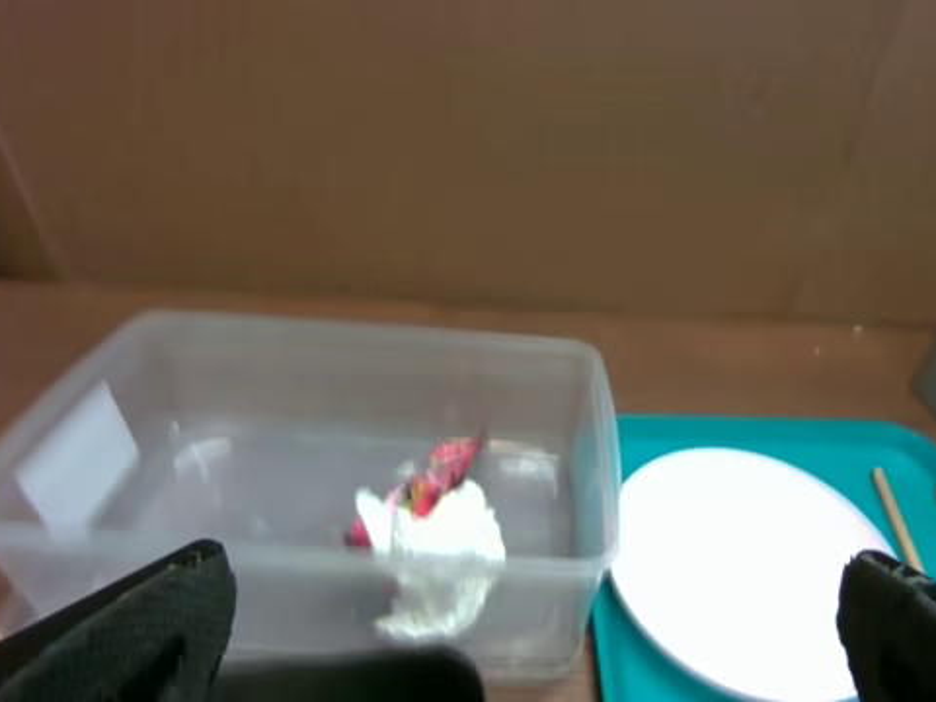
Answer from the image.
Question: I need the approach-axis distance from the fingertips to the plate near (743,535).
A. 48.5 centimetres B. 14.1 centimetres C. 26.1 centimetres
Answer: C. 26.1 centimetres

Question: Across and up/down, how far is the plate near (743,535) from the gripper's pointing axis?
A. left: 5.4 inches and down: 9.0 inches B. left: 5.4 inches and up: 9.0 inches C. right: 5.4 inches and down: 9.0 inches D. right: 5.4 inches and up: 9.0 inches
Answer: C. right: 5.4 inches and down: 9.0 inches

